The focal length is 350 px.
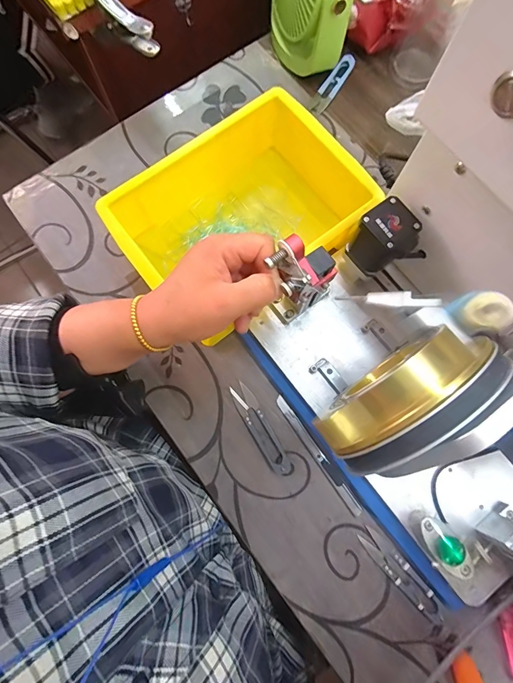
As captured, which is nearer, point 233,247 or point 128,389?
point 233,247

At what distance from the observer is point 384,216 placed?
305 millimetres

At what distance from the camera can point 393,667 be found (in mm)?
322

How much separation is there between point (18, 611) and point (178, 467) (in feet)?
0.722

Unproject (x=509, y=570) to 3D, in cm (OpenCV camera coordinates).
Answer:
(23.7, 21.5, 32.4)

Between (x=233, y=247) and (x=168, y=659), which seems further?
(x=233, y=247)

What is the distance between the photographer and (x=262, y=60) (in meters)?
0.480

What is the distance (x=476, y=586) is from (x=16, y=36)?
118.1cm

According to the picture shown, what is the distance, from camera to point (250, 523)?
1.151 feet

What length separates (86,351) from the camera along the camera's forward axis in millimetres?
287

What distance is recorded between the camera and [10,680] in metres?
0.142

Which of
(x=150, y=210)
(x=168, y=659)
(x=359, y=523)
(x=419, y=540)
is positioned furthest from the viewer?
(x=150, y=210)

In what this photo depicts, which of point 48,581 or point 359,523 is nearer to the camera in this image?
point 48,581

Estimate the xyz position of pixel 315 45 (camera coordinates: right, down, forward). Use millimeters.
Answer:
(70, -355, 414)

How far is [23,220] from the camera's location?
1.407 feet

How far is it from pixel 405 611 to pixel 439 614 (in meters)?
0.031

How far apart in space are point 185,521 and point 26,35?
947mm

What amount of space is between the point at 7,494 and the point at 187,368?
226 millimetres

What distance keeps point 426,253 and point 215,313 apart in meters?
0.228

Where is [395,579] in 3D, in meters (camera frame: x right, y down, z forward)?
(0.135, 0.232, 0.337)

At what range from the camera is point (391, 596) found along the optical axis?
1.101 feet

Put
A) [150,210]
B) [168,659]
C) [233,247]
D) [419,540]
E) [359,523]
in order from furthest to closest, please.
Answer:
[150,210]
[359,523]
[419,540]
[233,247]
[168,659]

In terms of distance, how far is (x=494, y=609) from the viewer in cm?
31.4
